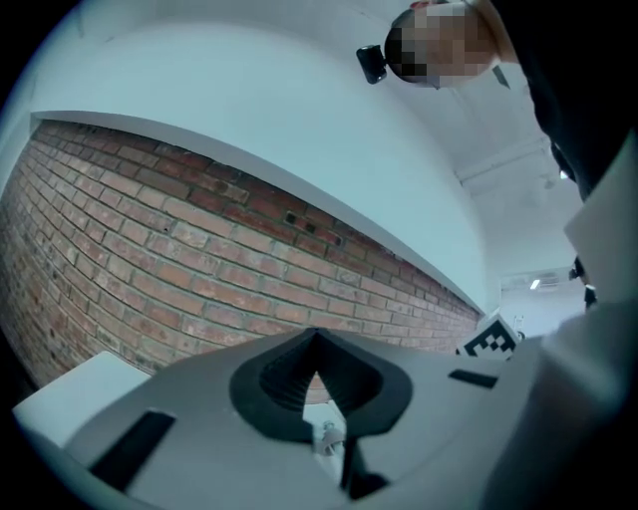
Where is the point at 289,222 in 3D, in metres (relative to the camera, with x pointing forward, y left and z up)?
(0.484, 0.091, 0.107)

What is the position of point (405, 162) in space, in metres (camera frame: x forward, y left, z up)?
(0.636, -0.450, 0.473)

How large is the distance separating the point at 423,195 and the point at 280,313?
2.810ft

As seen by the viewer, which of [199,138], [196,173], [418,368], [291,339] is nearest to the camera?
[418,368]

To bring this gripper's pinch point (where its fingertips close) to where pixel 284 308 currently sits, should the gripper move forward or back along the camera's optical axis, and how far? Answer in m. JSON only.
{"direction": "forward", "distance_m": 0.330}

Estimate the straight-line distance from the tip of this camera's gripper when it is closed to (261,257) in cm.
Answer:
36.9

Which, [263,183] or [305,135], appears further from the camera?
[263,183]

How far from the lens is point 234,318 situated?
1.228ft

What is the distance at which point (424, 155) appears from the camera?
0.81 metres

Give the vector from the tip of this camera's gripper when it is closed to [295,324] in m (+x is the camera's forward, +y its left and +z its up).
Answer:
(0.337, 0.076, -0.165)

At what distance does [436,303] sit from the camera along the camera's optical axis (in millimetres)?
861

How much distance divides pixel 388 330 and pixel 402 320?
115mm

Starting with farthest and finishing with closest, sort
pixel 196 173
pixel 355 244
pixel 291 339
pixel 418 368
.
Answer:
pixel 355 244 > pixel 196 173 > pixel 291 339 > pixel 418 368

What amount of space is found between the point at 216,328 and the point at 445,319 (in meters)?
1.45

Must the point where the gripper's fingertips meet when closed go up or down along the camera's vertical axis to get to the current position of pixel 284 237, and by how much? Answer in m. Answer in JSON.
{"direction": "up", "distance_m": 0.109}

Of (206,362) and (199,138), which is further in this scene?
(199,138)

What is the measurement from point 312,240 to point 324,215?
11.0cm

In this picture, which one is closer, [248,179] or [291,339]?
[291,339]

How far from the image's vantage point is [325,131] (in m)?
0.42

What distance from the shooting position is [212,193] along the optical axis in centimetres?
38.7

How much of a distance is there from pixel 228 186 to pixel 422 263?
84.0cm

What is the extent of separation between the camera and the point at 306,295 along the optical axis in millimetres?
477

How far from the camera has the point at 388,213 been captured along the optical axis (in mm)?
494

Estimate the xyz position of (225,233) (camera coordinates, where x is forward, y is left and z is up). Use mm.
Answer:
(395, 264, 62)

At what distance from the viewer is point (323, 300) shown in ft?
1.64

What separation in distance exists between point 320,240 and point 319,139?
0.33 metres

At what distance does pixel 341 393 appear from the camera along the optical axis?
7.3 centimetres
